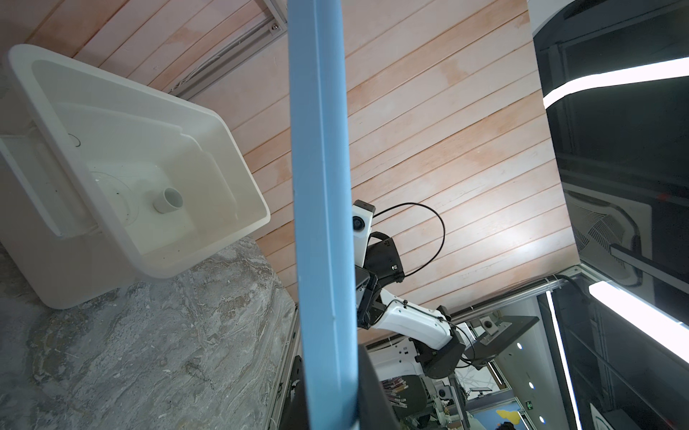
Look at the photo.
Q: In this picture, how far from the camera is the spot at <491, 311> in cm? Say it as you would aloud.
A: eighty-five centimetres
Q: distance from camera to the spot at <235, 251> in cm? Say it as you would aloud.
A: sixty-six centimetres
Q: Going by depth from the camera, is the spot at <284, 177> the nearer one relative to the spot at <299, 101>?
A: no
